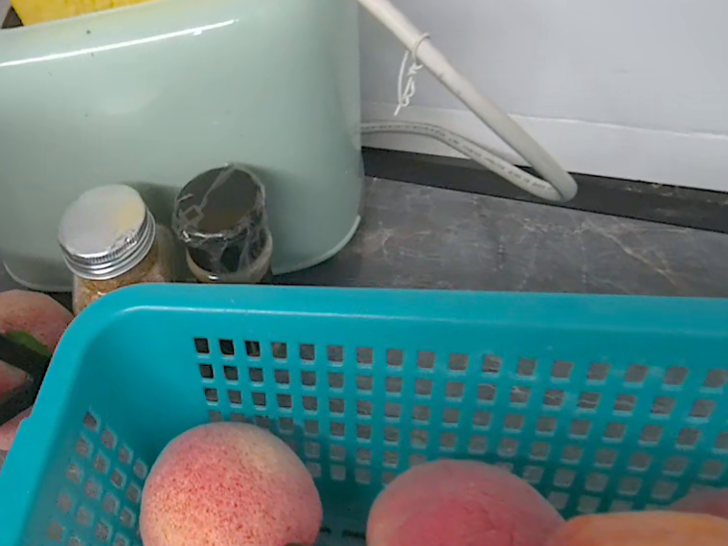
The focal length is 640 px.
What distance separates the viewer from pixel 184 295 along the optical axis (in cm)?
24.7

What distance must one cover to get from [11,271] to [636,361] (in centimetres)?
32.4

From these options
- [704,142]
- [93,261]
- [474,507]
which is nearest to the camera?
[474,507]

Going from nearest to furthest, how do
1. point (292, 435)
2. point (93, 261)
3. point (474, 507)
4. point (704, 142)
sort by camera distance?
point (474, 507)
point (93, 261)
point (292, 435)
point (704, 142)

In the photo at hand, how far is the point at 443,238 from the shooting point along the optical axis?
0.41 meters

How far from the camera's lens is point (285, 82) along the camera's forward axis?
0.948 feet

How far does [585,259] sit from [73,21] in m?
0.28

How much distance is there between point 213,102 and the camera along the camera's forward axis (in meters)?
0.28

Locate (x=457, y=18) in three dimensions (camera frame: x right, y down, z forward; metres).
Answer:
(0.046, -0.138, 0.427)

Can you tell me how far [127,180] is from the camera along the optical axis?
30.4 centimetres

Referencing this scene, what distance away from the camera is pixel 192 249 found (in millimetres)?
279

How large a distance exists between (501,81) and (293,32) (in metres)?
0.20

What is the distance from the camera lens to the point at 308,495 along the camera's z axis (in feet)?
0.81

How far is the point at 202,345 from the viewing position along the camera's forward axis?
0.853 ft

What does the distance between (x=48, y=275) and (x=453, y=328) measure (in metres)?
0.24

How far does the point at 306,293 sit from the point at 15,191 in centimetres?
17.7

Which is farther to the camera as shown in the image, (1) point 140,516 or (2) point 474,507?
(1) point 140,516

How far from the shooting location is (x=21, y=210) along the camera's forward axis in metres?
0.32

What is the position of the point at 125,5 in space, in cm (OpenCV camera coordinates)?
(-10.5, -11.2, 27.6)

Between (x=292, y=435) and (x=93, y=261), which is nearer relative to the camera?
(x=93, y=261)

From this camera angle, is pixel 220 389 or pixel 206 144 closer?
pixel 220 389

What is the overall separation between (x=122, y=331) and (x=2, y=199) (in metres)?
0.13

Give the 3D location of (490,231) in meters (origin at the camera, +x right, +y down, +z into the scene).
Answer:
(0.064, -0.021, 0.408)
